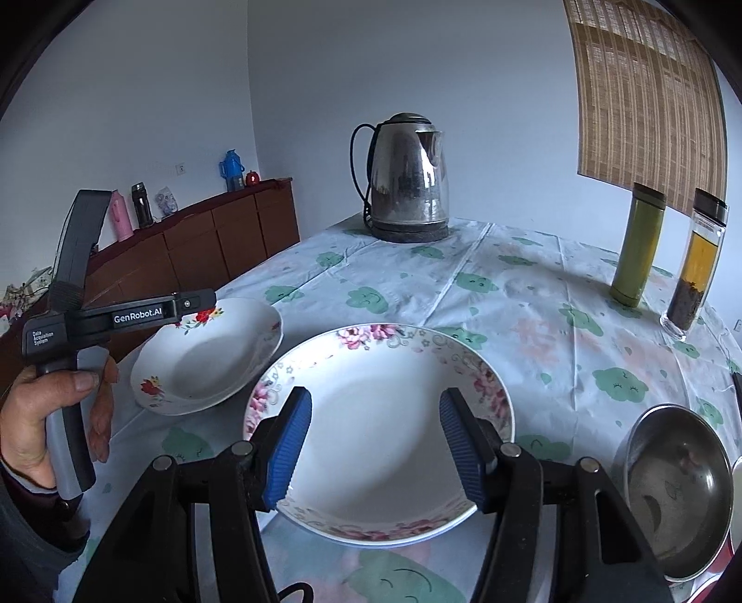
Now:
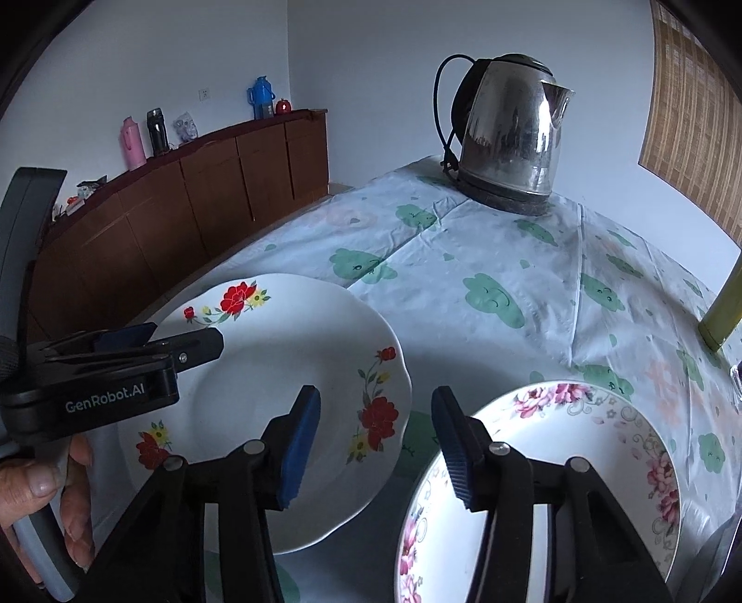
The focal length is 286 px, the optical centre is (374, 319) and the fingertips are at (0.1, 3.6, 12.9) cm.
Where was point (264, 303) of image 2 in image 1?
[220, 314]
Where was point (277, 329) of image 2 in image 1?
[226, 328]
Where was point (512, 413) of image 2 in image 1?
[339, 344]
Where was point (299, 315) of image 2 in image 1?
[238, 318]
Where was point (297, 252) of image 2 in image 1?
[245, 291]
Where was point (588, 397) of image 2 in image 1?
[400, 333]
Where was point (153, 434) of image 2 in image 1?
[151, 381]
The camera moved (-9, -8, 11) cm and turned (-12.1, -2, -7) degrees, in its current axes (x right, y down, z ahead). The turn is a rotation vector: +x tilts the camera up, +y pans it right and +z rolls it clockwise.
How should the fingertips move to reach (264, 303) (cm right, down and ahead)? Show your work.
In image 1: (220, 314)
Lens distortion: noticeable, but triangulation still works here
Without the rotation = (220, 314) rotated by (12.1, 2, 7) degrees = (233, 235)
Parallax in y = 235 - 303 = -68 px
Pixels from centre = 235 - 319 = -84 px
Depth = (focal length * move down - pixels from centre * move ahead) / parallax = (286 * (-8) - (-84) * 11) / (-68) = (-2288 - (-924)) / (-68) = -1364 / (-68) = 20.1 cm
Right of the camera: about -8.1 cm
Down from the camera: about -1.2 cm
Offset = (right, down, depth) - fingertips = (-8.1, -1.2, 20.1) - (0.1, 3.6, 12.9) = (-8.2, -4.8, 7.2) cm
Between the fingers? no
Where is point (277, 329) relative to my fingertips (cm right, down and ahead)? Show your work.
In image 1: (226, 328)
Lens distortion: noticeable, but triangulation still works here
Without the rotation = (226, 328) rotated by (12.1, 2, 7) degrees = (239, 250)
Parallax in y = 250 - 329 = -79 px
Pixels from centre = 250 - 319 = -69 px
Depth = (focal length * move down - pixels from centre * move ahead) / parallax = (286 * (-8) - (-69) * 11) / (-79) = (-2288 - (-759)) / (-79) = -1529 / (-79) = 19.4 cm
Right of the camera: about -6.8 cm
Down from the camera: about 0.7 cm
Offset = (right, down, depth) - fingertips = (-6.8, 0.7, 19.4) - (0.1, 3.6, 12.9) = (-6.9, -2.9, 6.5) cm
Between the fingers? no
